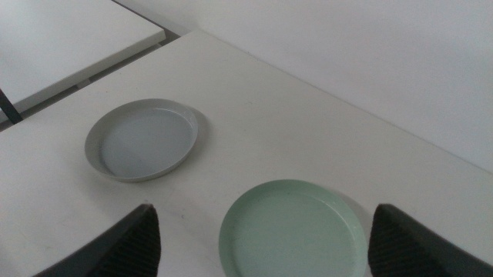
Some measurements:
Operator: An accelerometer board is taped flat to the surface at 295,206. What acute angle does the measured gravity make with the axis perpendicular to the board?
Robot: about 1 degree
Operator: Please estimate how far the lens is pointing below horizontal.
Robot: about 47 degrees
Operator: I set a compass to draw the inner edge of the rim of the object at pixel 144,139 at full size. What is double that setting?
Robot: about 6.8 in
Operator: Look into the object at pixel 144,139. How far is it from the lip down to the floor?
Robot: about 0.6 in
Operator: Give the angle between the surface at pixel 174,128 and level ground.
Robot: about 1 degree
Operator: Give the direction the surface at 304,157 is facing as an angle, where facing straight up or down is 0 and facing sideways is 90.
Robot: about 0 degrees
